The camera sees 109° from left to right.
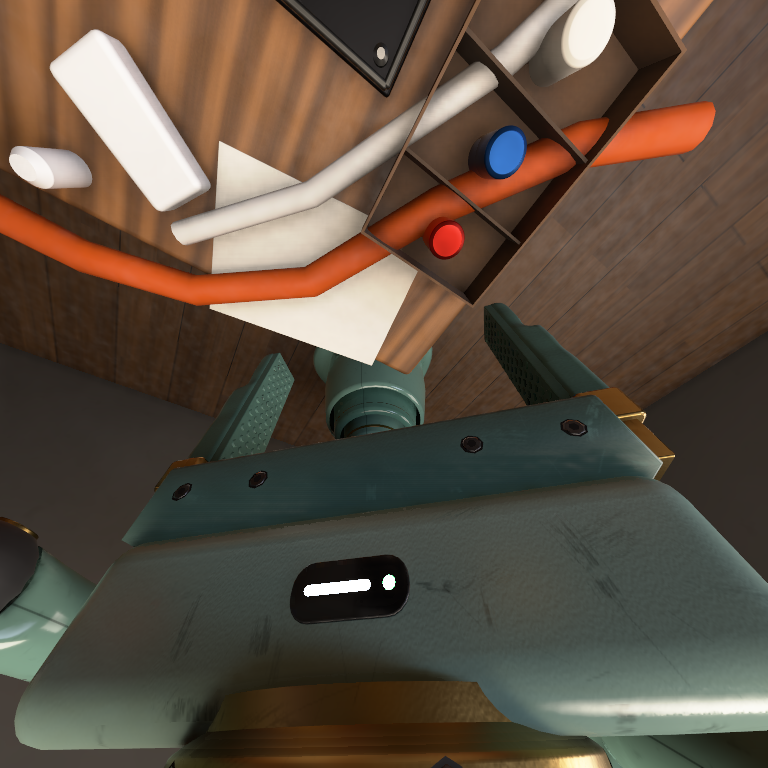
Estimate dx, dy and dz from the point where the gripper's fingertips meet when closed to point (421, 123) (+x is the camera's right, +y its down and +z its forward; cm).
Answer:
(4.1, -25.4, 13.8)

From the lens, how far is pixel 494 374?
4.642ft

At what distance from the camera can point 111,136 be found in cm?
28.8

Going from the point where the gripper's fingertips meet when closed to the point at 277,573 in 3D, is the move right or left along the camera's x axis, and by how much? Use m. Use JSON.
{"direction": "left", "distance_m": 0.017}

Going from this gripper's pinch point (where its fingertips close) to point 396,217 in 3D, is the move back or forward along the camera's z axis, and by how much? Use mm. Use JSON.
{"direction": "forward", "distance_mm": 192}

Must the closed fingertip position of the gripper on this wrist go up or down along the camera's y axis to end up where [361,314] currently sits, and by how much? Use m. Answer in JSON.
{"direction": "up", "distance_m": 0.093}

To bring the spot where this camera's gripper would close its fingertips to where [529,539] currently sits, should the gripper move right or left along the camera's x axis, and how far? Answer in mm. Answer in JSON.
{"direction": "right", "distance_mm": 24}

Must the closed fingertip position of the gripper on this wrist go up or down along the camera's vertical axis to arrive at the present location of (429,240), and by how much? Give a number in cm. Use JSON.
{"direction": "up", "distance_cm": 14.7}

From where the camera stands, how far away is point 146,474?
120.9cm

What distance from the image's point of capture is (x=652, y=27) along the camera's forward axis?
0.245 meters

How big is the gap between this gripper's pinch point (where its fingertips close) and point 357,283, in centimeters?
29.9

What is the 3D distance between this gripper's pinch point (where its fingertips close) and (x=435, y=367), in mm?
1260

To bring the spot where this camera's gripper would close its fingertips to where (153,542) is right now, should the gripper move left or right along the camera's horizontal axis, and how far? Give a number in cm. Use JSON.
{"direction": "left", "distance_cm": 4.9}

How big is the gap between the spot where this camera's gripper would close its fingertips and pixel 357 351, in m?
0.343

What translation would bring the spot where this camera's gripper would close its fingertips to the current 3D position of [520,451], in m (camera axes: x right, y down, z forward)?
(0.029, 0.035, -0.096)

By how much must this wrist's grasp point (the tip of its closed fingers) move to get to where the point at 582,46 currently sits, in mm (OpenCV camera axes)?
(170, -265, 80)

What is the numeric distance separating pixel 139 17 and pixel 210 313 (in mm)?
1065

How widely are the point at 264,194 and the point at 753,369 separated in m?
2.101

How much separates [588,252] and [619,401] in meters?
1.342

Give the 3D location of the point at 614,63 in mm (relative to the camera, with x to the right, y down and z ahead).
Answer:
(239, -333, 284)
